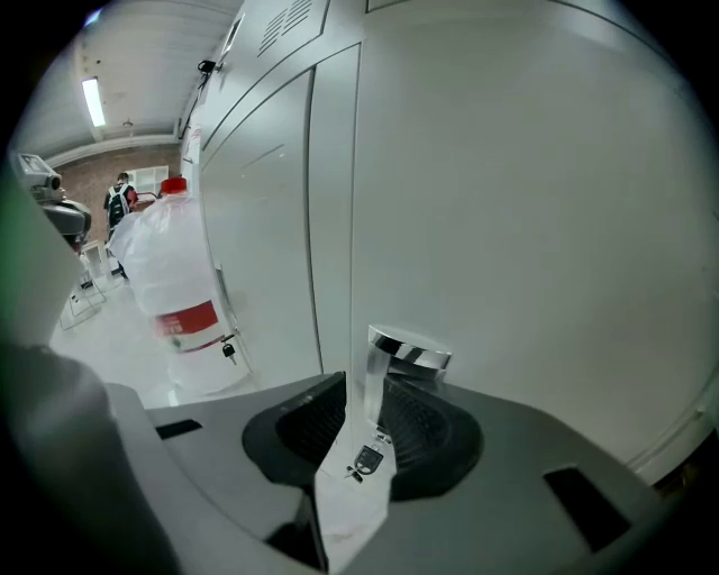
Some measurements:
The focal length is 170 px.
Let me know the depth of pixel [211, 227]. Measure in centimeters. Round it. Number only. 19
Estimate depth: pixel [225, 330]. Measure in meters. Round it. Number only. 0.32
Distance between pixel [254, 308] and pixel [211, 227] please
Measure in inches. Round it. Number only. 6
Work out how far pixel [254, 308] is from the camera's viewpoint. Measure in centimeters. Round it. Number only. 18
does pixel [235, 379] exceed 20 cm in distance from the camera yes
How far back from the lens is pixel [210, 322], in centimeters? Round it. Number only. 29
